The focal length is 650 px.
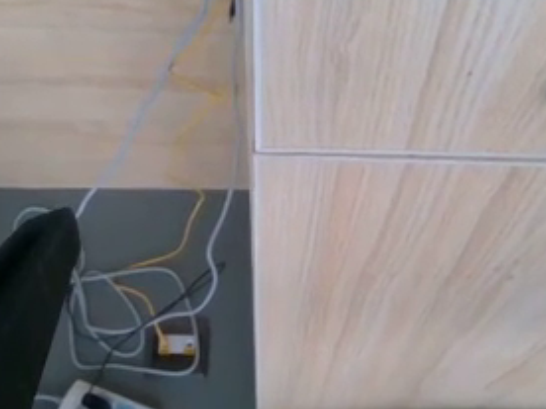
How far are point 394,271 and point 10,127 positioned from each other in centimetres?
77.1

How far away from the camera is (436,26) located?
0.314 meters

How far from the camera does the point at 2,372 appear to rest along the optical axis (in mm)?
92

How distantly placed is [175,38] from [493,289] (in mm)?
563

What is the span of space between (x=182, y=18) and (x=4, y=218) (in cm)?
53.6

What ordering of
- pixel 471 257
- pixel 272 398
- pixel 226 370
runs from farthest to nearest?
pixel 226 370 → pixel 272 398 → pixel 471 257

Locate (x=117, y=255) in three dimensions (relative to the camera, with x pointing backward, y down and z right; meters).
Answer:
(-1.144, 0.089, -0.268)

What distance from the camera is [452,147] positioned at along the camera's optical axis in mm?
393

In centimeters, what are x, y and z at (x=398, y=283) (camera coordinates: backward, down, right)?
(-55.8, 6.7, 10.6)

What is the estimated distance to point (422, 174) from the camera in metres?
0.418

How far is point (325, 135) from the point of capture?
0.383m

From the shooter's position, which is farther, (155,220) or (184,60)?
(155,220)

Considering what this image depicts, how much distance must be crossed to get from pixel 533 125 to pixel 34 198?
1.011 metres

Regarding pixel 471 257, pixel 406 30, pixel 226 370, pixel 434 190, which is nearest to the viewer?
pixel 406 30

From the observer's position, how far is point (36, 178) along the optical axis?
1.191 meters

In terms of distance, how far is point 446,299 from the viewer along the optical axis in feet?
1.912

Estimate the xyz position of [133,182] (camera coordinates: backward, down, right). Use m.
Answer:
(-1.197, -0.038, -0.250)

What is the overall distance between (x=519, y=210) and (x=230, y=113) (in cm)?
64.9

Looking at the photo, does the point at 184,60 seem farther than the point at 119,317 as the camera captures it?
No

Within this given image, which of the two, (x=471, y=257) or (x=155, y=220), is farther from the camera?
(x=155, y=220)

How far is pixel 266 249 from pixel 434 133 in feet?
0.564

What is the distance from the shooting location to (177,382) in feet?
3.459

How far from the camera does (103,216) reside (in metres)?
1.180
